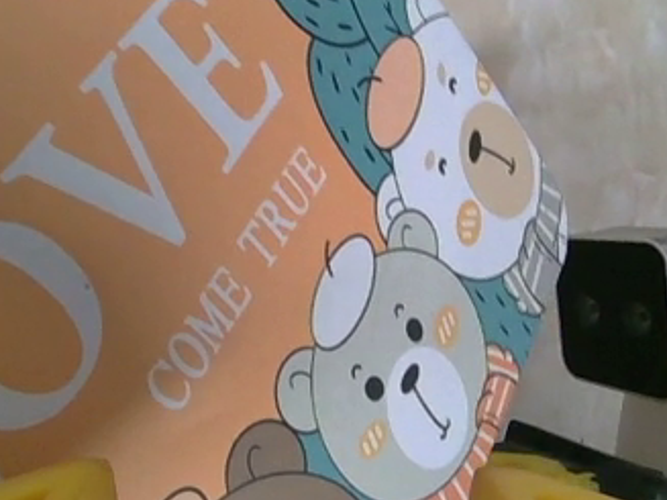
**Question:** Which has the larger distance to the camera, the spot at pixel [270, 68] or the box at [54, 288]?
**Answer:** the spot at pixel [270, 68]

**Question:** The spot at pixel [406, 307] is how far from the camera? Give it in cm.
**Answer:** 14 centimeters

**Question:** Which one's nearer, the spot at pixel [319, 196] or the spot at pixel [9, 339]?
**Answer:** the spot at pixel [9, 339]

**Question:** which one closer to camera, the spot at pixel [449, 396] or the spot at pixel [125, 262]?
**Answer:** the spot at pixel [125, 262]

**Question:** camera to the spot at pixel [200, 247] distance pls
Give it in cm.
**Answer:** 11 centimeters

